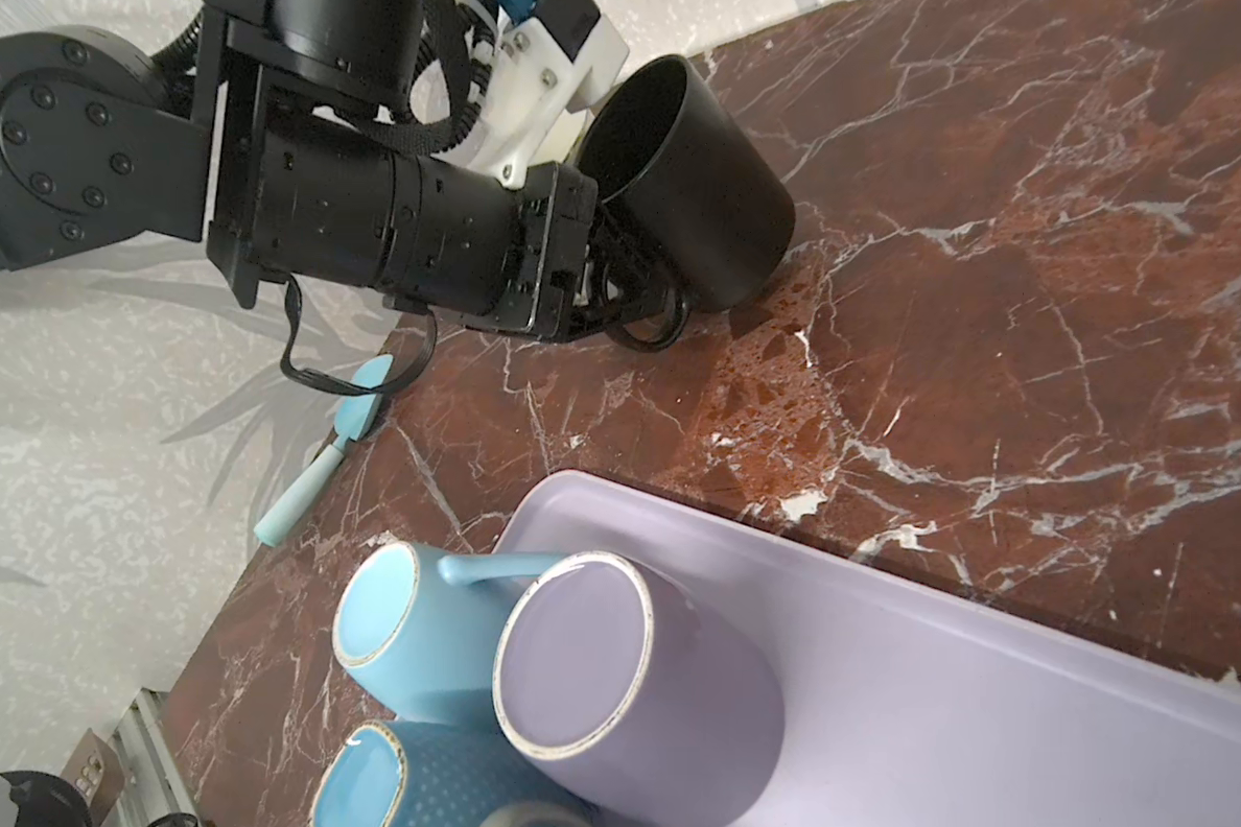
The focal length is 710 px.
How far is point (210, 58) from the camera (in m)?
0.23
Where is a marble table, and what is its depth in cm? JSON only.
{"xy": [1121, 204], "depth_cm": 29.9}
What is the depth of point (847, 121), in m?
0.44
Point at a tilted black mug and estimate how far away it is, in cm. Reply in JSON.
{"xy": [687, 178], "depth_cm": 33.1}
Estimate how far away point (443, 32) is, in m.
0.26
